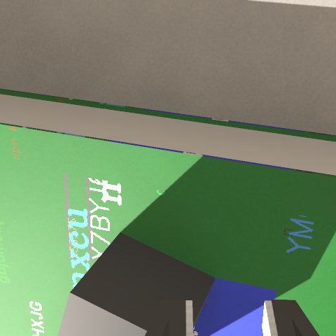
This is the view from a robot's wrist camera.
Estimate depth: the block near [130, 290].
around 14.7 centimetres
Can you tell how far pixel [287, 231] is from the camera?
around 14.8 centimetres
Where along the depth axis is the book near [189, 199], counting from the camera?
around 15.4 centimetres
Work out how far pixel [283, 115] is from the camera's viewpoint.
around 16.5 centimetres
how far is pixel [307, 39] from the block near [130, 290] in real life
around 7.8 centimetres
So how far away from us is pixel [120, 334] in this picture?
around 14.0 centimetres
